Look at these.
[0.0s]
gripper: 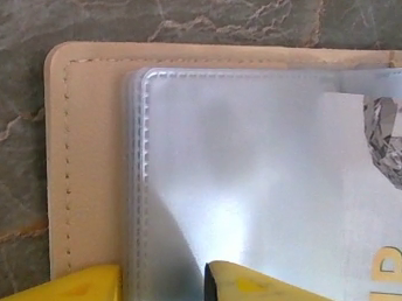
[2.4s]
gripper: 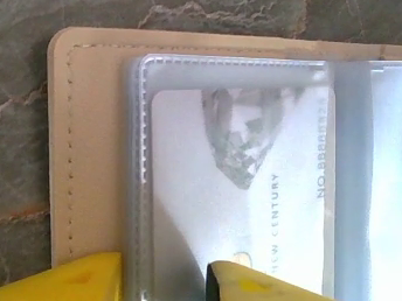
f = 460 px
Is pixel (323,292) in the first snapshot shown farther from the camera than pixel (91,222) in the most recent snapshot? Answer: yes
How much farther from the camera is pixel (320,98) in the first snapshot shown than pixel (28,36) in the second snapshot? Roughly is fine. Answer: 1 inch
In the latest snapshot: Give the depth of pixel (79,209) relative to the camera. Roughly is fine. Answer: about 3 inches
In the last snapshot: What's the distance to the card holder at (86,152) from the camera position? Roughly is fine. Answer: about 3 inches
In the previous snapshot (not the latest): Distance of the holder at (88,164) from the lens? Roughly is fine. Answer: about 3 inches
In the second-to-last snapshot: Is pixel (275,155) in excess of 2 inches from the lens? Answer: yes
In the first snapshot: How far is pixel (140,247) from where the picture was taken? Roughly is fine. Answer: about 4 inches
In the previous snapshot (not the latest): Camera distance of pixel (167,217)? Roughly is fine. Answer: about 4 inches
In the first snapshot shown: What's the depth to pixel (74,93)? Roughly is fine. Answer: about 3 inches
